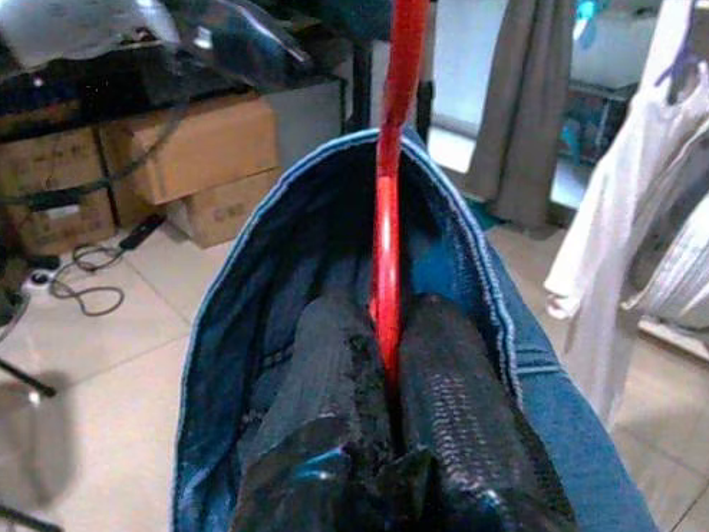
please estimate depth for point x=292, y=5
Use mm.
About 274 mm from the camera.
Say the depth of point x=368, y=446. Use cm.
Point x=368, y=446 sits about 6.0 cm away.
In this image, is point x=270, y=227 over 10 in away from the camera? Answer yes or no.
no
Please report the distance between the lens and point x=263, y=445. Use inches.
That's 2.4 in.
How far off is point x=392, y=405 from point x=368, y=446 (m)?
Straight line: 0.013 m.
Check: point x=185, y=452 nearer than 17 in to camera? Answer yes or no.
yes
